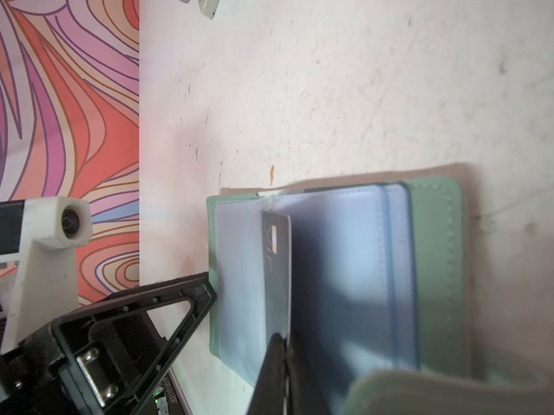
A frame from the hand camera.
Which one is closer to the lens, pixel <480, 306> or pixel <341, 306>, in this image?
pixel <480, 306>

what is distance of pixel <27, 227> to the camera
16.1 cm

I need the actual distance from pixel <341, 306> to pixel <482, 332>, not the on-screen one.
4.1 cm

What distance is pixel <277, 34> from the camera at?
13.1 cm

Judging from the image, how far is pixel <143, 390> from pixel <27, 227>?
11.5 cm

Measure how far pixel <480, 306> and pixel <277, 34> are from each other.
13.6 cm

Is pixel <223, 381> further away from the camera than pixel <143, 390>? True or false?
true

